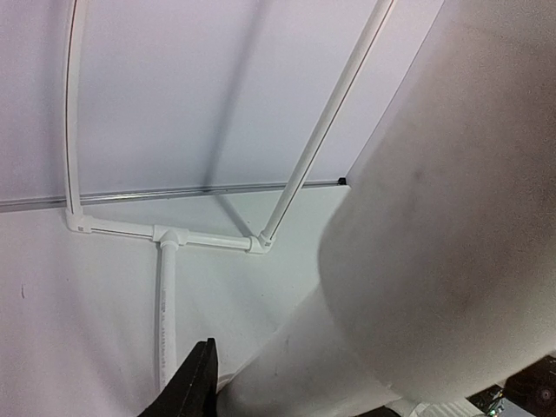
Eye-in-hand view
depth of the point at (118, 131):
0.520 meters.
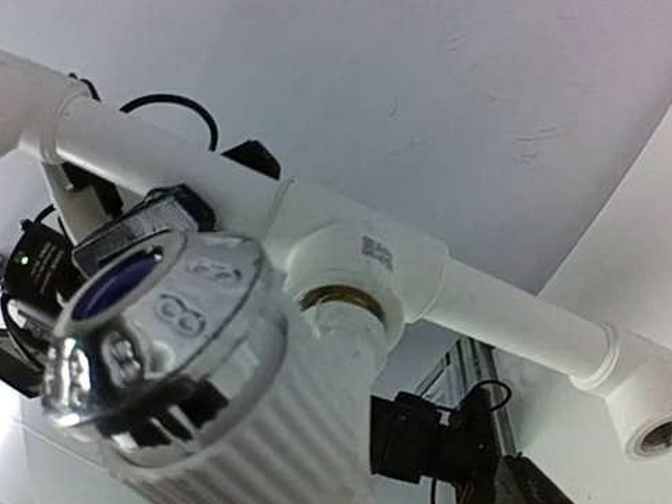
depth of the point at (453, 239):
0.578 meters.
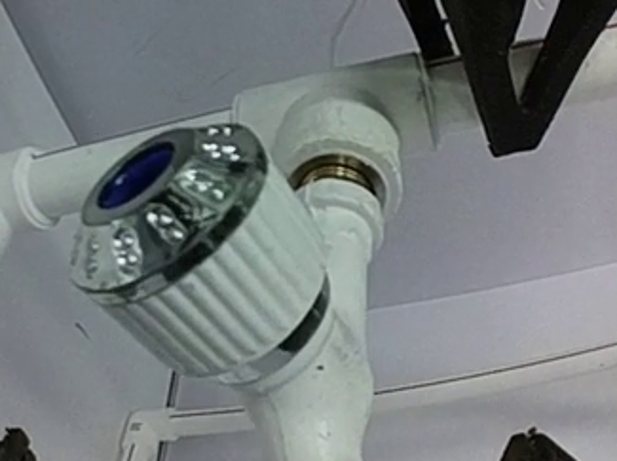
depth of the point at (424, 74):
0.193 meters.
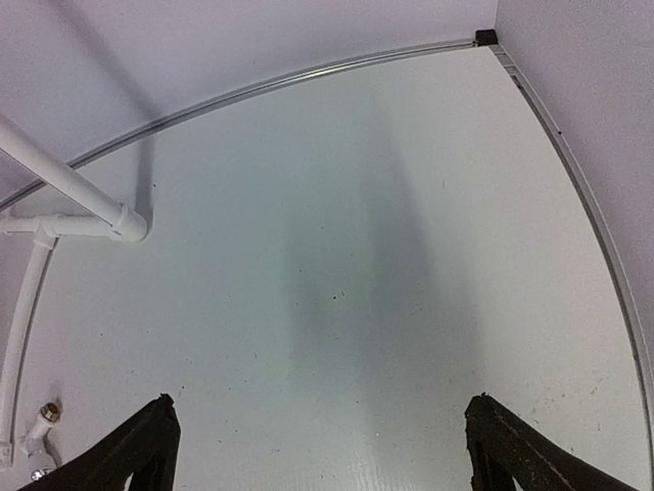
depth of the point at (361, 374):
0.278 meters.
